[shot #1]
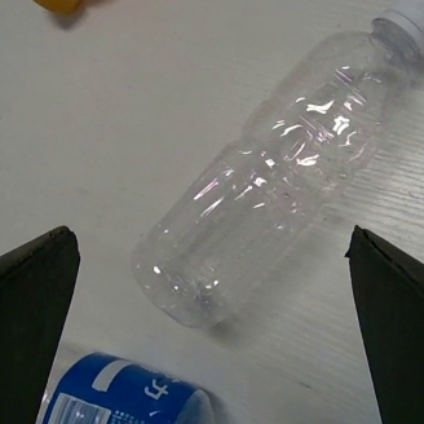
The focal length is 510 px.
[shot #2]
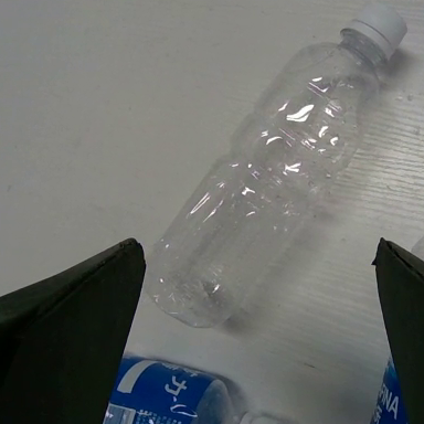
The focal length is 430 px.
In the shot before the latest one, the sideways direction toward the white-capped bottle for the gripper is right.
